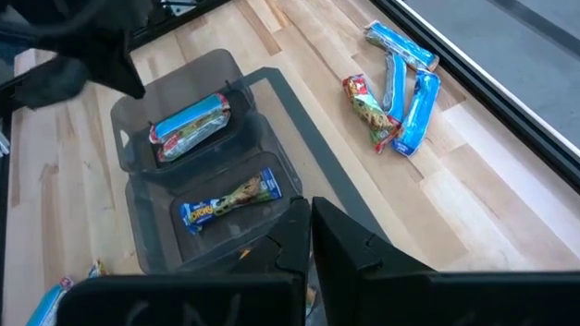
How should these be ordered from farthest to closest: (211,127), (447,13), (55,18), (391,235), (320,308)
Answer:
1. (447,13)
2. (211,127)
3. (391,235)
4. (320,308)
5. (55,18)

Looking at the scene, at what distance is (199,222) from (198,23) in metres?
0.433

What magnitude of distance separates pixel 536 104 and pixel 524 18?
527 mm

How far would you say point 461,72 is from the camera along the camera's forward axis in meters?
0.418

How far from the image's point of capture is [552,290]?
3.6 cm

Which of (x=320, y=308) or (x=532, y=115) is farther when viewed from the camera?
(x=532, y=115)

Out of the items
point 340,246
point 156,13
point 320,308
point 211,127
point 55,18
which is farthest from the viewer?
point 156,13

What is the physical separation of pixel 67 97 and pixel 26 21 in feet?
0.253

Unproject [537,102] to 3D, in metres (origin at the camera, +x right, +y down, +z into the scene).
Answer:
(1.054, -0.255, 1.280)

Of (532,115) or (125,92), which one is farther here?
(532,115)

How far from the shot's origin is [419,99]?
406mm

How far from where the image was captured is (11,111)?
0.607 meters

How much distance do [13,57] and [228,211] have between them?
2.330 feet

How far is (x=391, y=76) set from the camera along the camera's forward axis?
0.431m

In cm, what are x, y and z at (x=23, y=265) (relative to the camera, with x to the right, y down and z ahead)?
(-39.5, 15.3, 44.1)

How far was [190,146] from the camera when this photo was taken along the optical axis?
45.2cm

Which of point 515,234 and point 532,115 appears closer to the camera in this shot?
point 515,234

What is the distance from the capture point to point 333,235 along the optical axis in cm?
7.6

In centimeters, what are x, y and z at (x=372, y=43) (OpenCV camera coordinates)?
(13.4, -19.5, 49.1)

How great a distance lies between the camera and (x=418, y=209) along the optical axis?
0.365m

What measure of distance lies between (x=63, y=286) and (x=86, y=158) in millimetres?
215

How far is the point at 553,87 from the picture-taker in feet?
4.258

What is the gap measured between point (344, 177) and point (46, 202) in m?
0.479
